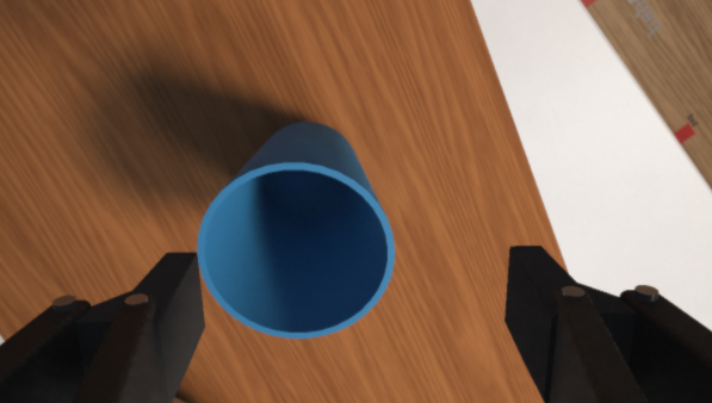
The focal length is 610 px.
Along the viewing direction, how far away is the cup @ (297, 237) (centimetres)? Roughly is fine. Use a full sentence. Looking through the camera, the cup @ (297, 237) is about 34 cm away.
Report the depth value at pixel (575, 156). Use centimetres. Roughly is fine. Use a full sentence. The camera sees pixel (575, 156) at a depth of 36 cm.
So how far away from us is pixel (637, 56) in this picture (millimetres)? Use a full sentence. The camera is separated from pixel (637, 56) by 1216 mm.
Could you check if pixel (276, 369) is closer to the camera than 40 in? Yep
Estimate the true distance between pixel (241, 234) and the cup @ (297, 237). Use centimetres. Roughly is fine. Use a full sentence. The cup @ (297, 237) lies at a distance from pixel (241, 234) of about 4 cm.
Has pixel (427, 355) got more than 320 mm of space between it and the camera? Yep
